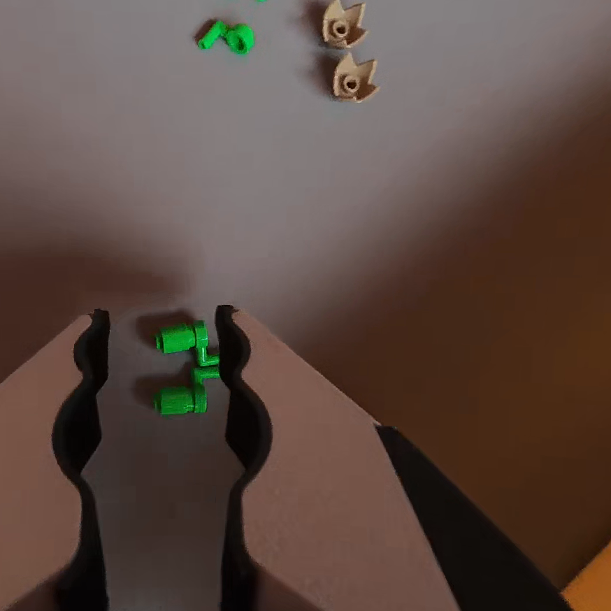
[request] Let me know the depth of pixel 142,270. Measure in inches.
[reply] 6.3
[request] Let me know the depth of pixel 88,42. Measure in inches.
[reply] 6.4
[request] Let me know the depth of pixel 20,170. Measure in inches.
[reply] 6.0
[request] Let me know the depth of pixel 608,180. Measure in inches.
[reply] 8.8
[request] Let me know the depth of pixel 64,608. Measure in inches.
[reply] 2.4
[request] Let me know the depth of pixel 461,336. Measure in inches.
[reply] 7.7
